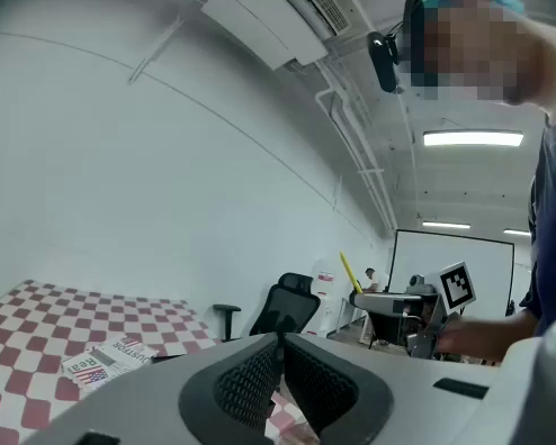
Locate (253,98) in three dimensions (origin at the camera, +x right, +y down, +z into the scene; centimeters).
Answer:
(-22.4, -117.5, 144.2)

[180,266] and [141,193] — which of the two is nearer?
[141,193]

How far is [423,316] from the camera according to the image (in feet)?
0.591

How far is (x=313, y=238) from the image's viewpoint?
2.080 meters

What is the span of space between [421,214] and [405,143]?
2229mm

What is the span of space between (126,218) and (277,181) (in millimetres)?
1262

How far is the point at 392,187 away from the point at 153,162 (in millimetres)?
4150

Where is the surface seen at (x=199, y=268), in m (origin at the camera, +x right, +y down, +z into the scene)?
(-0.555, 0.312, 1.107)

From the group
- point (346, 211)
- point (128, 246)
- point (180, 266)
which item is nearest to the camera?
point (128, 246)

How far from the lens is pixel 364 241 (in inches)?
136.72

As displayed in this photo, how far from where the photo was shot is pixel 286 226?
5.697 feet

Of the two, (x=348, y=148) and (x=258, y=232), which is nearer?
(x=258, y=232)

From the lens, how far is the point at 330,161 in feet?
7.822

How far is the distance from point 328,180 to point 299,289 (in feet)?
5.250

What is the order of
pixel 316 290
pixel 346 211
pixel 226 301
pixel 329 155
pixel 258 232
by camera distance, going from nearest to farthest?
1. pixel 226 301
2. pixel 258 232
3. pixel 316 290
4. pixel 329 155
5. pixel 346 211

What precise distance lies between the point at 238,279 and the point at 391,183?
3696 mm

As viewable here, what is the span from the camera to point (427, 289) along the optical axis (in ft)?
0.650

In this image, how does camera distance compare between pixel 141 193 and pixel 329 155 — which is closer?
pixel 141 193

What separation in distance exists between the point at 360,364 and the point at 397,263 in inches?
69.17

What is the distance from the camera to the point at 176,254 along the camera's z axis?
1.000 m

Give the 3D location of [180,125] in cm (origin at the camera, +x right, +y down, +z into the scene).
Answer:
(-65.4, -68.2, 101.5)

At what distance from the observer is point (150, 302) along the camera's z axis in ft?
2.570

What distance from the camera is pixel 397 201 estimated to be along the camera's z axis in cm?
396.0
